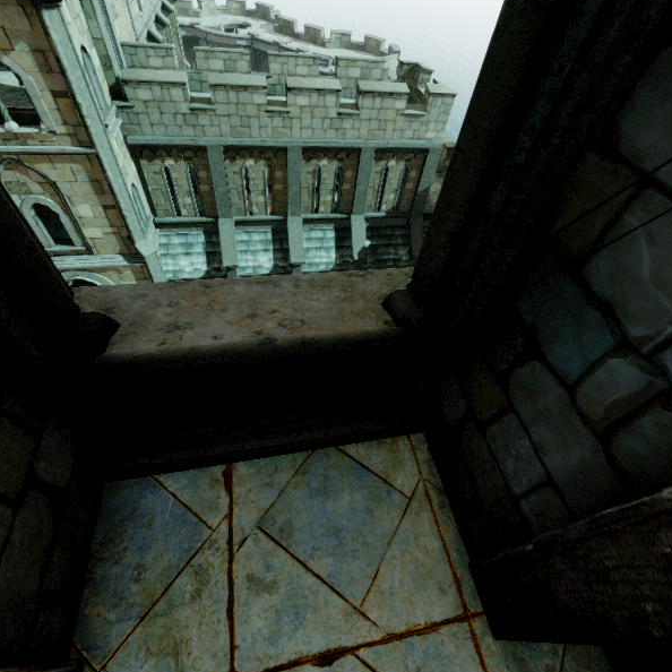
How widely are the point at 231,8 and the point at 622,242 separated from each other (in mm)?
58785

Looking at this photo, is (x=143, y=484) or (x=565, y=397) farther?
(x=143, y=484)

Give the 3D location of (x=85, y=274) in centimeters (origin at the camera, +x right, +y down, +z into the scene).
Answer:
(-1029, -257, 1496)

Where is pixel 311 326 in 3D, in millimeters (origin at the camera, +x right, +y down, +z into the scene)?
(-128, -55, 1910)

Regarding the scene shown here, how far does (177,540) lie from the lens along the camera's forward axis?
206 cm

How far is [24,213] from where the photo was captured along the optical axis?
12887mm

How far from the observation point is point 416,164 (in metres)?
16.8

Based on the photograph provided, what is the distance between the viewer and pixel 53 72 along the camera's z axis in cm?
997

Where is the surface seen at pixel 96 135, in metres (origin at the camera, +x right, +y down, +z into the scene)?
(-7.48, -6.30, 11.26)

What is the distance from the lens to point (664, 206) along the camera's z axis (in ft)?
2.98

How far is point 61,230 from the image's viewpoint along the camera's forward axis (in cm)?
1604

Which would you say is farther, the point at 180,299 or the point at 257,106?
the point at 257,106

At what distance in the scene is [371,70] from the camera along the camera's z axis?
16.2m

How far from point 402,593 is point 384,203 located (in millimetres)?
18203

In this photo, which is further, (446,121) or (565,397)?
(446,121)

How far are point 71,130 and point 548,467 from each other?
1491 cm

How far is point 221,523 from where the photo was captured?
2124 mm

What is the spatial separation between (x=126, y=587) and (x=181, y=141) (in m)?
15.8

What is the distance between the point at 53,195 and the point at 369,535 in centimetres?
1573

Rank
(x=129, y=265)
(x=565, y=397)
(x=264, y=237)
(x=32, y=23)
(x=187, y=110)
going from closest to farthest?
(x=565, y=397) → (x=32, y=23) → (x=187, y=110) → (x=129, y=265) → (x=264, y=237)

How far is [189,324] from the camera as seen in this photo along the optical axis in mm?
1869

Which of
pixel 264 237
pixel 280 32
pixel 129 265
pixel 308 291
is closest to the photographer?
pixel 308 291

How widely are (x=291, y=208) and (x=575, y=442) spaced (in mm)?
17391
